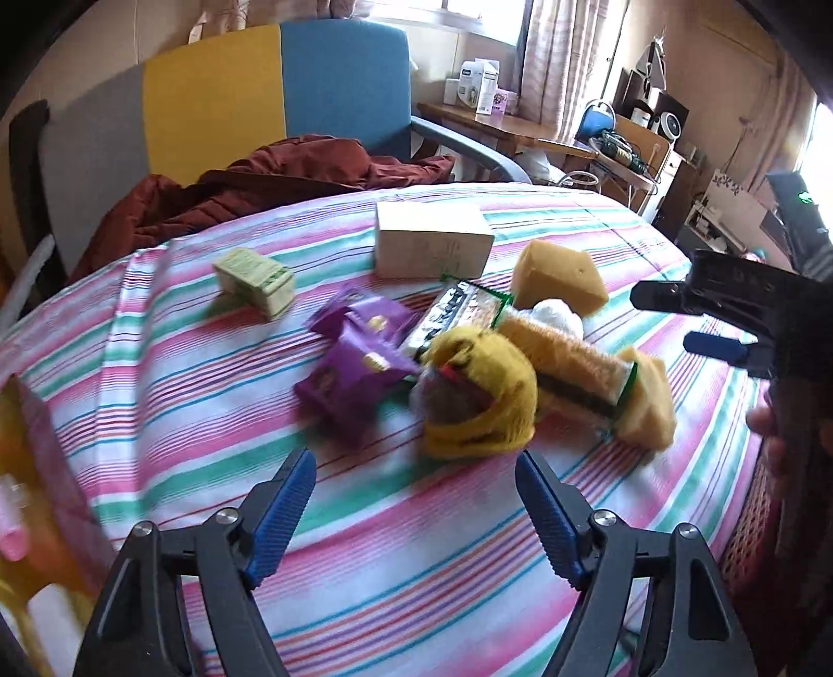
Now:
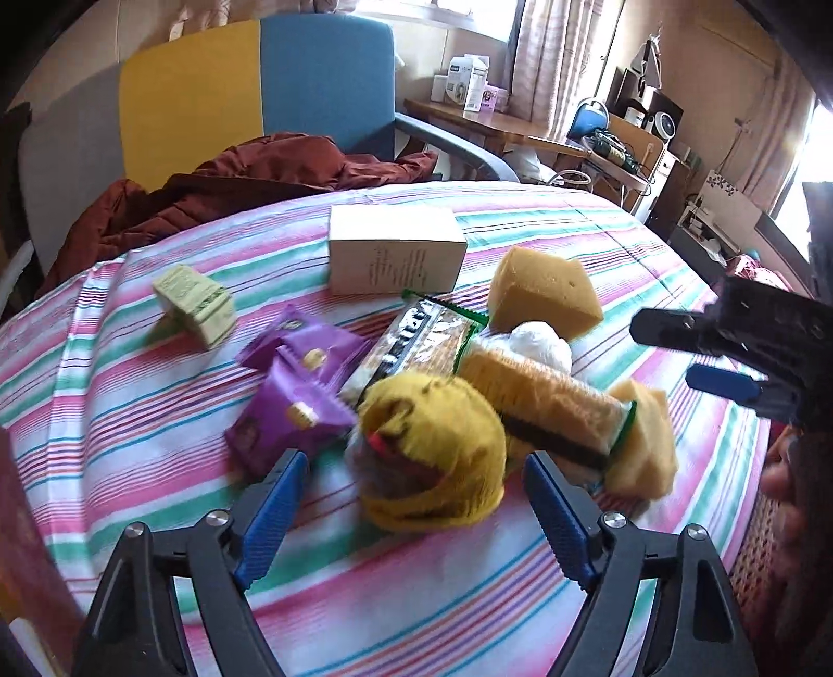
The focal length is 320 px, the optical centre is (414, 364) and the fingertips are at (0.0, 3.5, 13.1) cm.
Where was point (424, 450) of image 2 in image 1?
[482, 377]
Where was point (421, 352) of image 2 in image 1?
[462, 321]
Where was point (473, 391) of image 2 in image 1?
[510, 344]
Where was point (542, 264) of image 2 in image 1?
[557, 254]
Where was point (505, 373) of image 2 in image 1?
[532, 336]
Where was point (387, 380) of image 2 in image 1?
[446, 332]
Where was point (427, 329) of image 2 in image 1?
[465, 304]
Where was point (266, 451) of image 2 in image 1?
[343, 395]
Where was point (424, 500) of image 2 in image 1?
[478, 424]
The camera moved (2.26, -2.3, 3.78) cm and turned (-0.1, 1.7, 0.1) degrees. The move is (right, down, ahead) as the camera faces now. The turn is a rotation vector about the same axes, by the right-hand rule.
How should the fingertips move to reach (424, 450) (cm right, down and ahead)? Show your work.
In image 1: (482, 377)
Lens distortion: small
Corrected for the turn = (482, 377) rotated by (0.1, -1.7, -0.1) degrees = (472, 376)
Parallax in y = 376 − 450 = -74 px
Pixels from centre = 376 − 364 = 12 px
Depth = (focal length × move down − pixels from centre × move ahead) / parallax = (320 × (-2.3) − 12 × 3.78) / (-74) = (-736 − 45.36) / (-74) = -781.36 / (-74) = 10.6 cm
Right of the camera = (x − centre x) × depth / focal length = (424 − 414) × 10.6 / 320 = 0.3 cm
Down from the camera = (y − centre y) × depth / focal length = (450 − 364) × 10.6 / 320 = 2.8 cm
From the fingertips = (right, down, depth) − fingertips = (0.3, 2.8, 10.6) − (0.0, 3.5, 13.1) = (0.3, -0.7, -2.5) cm
Between the fingers? maybe
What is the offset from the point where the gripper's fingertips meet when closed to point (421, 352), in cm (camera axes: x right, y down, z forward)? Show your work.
In image 1: (462, 321)
Lens distortion: small
Corrected for the turn = (462, 321) rotated by (0.1, -1.7, -0.1) degrees = (452, 321)
Parallax in x = 452 − 421 = 31 px
Pixels from centre = 452 − 414 = 38 px
Depth = (focal length × move right − pixels from centre × move ahead) / parallax = (320 × 2.26 − 38 × 3.78) / 31 = (723.2 − 143.64) / 31 = 579.56 / 31 = 18.7 cm
Right of the camera = (x − centre x) × depth / focal length = (421 − 414) × 18.7 / 320 = 0.4 cm
Down from the camera = (y − centre y) × depth / focal length = (352 − 364) × 18.7 / 320 = -0.7 cm
From the fingertips = (right, down, depth) − fingertips = (0.4, -0.7, 18.7) − (0.0, 3.5, 13.1) = (0.4, -4.2, 5.6) cm
Between the fingers? no
